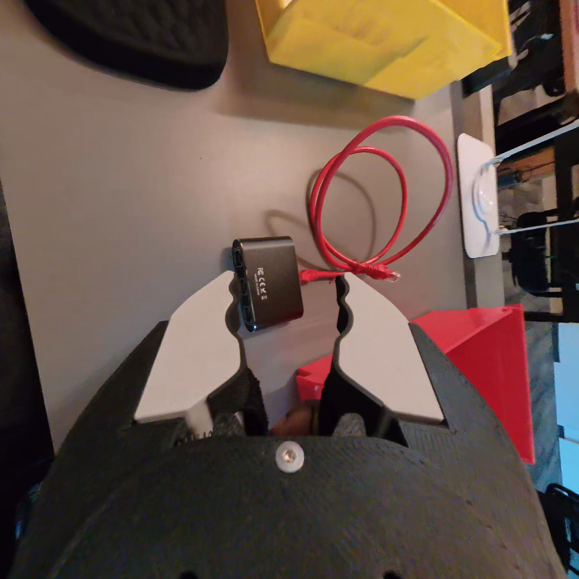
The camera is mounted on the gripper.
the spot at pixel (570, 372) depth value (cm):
331
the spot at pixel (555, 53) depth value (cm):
115
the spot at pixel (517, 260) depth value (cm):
151
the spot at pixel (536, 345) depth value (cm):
303
